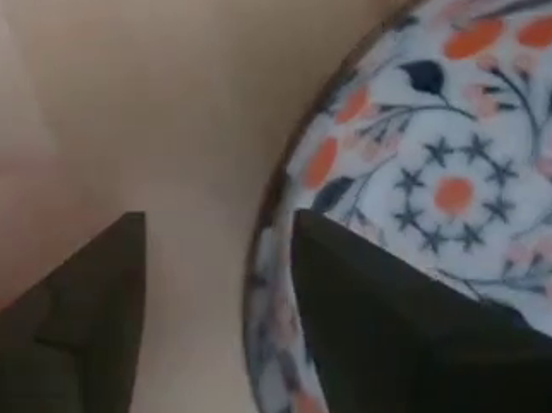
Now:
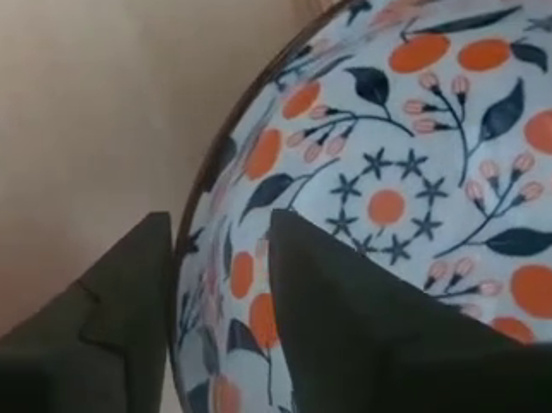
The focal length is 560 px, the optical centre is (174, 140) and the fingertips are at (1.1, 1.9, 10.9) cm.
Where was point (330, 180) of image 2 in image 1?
[391, 175]
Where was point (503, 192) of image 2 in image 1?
out of view
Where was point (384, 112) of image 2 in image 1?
[442, 100]
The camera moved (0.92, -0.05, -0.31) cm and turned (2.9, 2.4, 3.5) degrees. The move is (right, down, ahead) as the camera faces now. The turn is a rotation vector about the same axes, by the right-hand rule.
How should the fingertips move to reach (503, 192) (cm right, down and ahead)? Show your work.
Same point in image 1: out of view, so can't triangulate
Estimated depth: about 12.9 cm
Right of the camera = (x - centre x) * depth / focal length = (503 - 174) * 12.9 / 560 = 7.6 cm
Down from the camera = (y - centre y) * depth / focal length = (192 - 140) * 12.9 / 560 = 1.2 cm
Offset = (right, down, depth) - fingertips = (7.6, 1.2, 12.9) - (1.1, 1.9, 10.9) = (6.5, -0.7, 2.0) cm
Is that point where the fingertips would close? no
